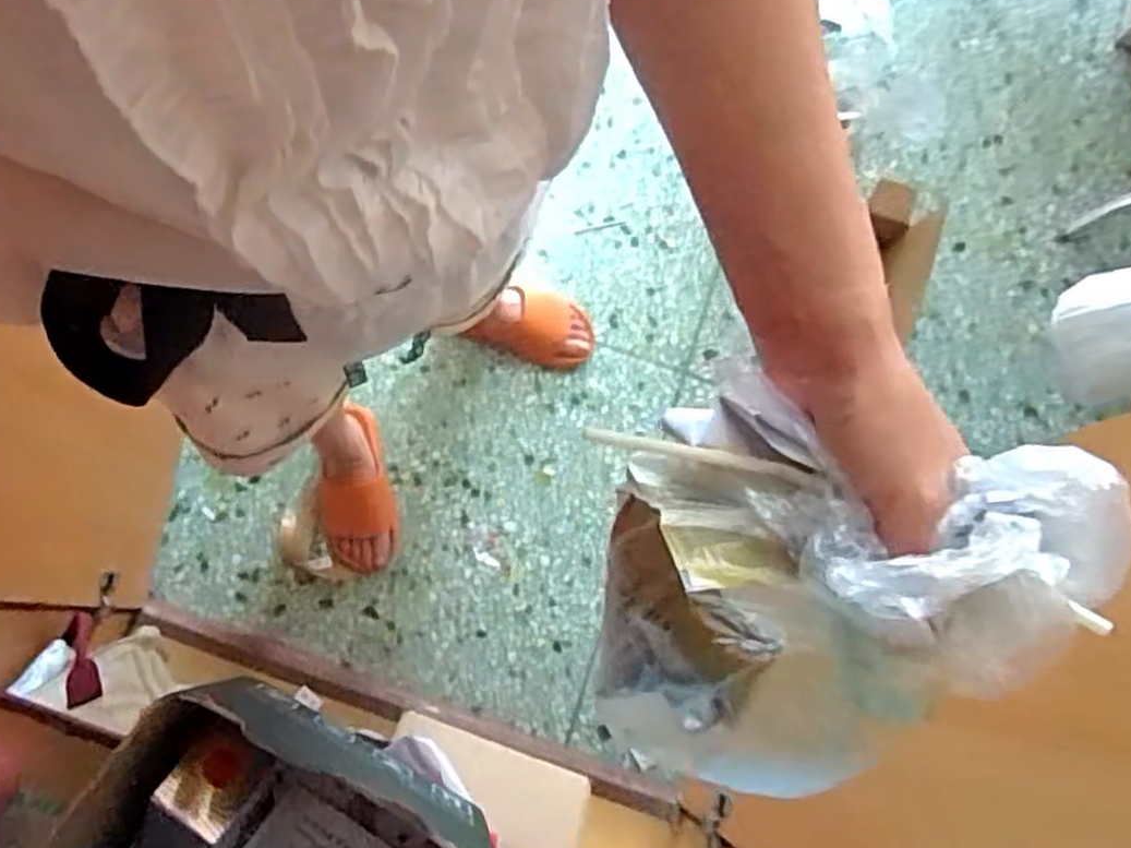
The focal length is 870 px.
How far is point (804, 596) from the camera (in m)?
0.27
